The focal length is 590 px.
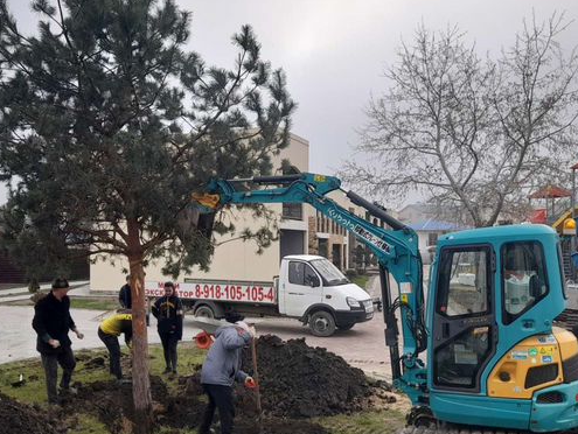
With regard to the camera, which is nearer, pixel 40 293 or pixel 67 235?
pixel 67 235

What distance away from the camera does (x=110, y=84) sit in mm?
6369

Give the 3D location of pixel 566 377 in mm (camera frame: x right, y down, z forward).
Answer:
(2496, 1454, 5414)

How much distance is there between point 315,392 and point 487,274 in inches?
137

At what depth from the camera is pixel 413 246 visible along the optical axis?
6753 millimetres

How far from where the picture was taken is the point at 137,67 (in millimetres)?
6368

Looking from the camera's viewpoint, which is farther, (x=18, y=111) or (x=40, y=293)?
(x=40, y=293)

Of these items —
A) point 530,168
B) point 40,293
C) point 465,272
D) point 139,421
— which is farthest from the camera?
point 530,168

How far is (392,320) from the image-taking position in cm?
685

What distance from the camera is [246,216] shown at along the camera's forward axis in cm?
864

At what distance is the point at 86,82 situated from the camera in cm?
640

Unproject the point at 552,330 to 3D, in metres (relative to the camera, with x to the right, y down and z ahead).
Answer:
(2.47, 1.08, 5.65)

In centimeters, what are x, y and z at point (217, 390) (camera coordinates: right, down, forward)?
(-77, 189, 624)

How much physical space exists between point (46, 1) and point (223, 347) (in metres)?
4.12

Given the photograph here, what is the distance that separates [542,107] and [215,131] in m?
9.82

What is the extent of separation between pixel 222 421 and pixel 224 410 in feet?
0.45

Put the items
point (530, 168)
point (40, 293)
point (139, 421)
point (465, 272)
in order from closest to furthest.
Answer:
point (465, 272) < point (139, 421) < point (40, 293) < point (530, 168)

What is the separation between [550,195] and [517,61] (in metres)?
3.48

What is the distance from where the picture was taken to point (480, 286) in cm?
571

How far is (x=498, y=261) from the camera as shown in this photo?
5.60 metres

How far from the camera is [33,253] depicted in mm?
6106

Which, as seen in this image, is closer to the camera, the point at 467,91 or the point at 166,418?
the point at 166,418

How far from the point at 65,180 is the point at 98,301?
20.0 metres
